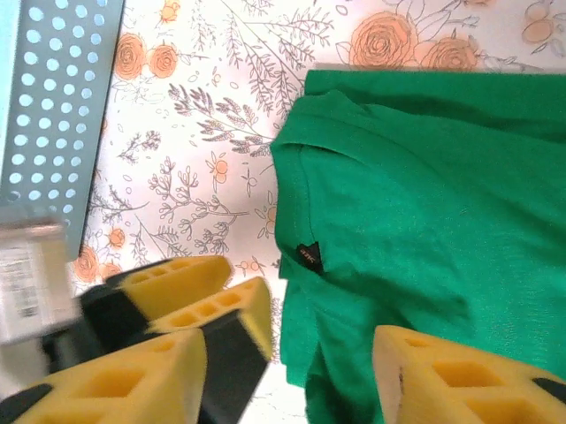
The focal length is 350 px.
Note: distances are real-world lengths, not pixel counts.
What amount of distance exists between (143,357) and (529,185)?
183mm

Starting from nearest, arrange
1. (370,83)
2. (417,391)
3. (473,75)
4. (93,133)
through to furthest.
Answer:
1. (417,391)
2. (473,75)
3. (370,83)
4. (93,133)

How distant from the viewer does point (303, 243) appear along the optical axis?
0.218 meters

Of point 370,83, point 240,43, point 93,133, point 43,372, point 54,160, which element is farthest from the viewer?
point 93,133

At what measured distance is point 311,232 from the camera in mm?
217

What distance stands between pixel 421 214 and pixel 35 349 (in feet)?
0.647

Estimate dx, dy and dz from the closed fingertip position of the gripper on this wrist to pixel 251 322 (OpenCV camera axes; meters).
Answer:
(-0.016, 0.014, 0.060)

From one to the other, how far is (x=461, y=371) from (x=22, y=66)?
30.8 cm

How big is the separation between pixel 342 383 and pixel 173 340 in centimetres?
16.5

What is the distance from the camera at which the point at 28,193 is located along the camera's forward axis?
0.901ft

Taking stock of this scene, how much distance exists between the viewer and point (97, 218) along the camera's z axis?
33.0 cm

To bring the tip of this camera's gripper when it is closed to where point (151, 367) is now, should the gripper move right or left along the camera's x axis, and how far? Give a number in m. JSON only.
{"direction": "left", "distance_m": 0.029}

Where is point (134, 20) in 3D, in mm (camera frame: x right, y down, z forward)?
(-128, -163, 291)

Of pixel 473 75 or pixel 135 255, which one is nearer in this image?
pixel 473 75

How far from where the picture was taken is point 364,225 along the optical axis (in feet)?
0.665

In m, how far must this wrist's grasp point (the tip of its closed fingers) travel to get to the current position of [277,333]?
0.173

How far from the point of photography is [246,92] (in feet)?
0.828

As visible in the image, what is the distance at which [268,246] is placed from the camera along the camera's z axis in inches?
10.02

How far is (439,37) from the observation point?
19.7 cm

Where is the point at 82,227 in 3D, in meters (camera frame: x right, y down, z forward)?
(-0.198, 0.015, 0.334)

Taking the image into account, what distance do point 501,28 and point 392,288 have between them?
0.154 m

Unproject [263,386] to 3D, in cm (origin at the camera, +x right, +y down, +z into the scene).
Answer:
(-1.7, 13.5, 26.6)

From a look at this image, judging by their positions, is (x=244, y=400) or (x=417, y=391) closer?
(x=417, y=391)

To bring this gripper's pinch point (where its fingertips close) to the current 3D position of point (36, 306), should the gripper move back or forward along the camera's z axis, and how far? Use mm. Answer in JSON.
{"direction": "forward", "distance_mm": 24}

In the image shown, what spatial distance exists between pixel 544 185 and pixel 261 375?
0.540ft

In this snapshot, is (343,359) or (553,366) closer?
(553,366)

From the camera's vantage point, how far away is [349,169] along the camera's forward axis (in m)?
0.194
